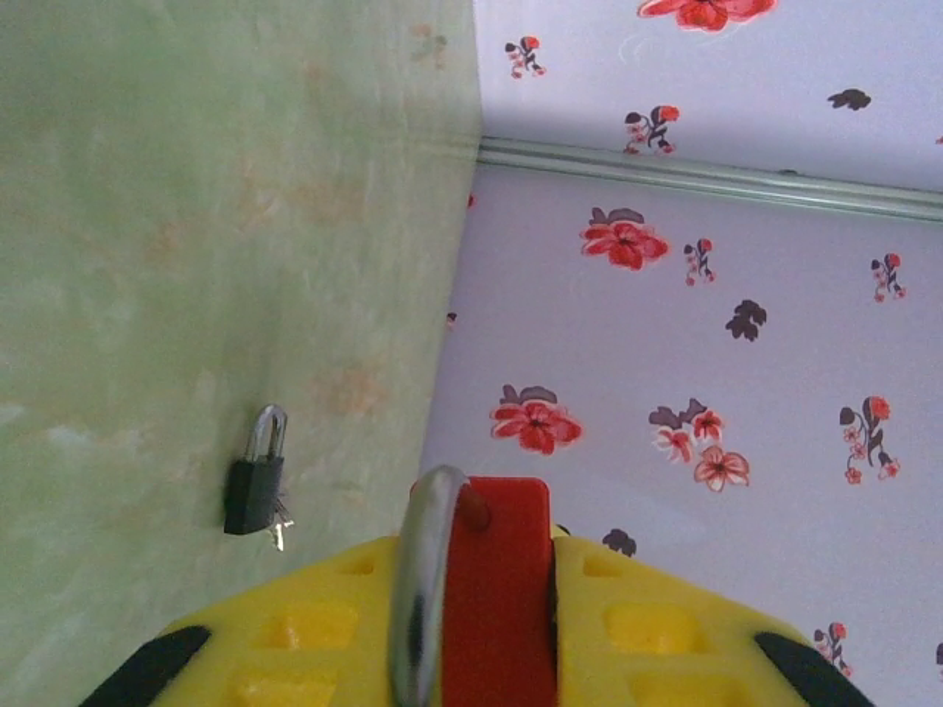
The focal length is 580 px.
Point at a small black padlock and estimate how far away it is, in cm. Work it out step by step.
Location: (254, 483)
Edge pixels: (254, 532), (256, 420)
Size in the image = sqrt((256 - 254)**2 + (532 - 420)**2) = 112 px
Actual size ~ 4.4 cm
Depth = focal length * actual size / size in the image = 580 * 4.4 / 112 = 22.8 cm
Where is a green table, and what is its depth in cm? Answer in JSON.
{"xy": [176, 264], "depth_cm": 17.3}
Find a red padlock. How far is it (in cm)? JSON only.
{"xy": [497, 591], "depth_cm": 8.0}
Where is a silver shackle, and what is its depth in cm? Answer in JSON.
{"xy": [422, 575], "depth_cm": 6.5}
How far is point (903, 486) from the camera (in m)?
0.719
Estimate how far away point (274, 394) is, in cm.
25.8
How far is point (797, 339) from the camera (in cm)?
75.5
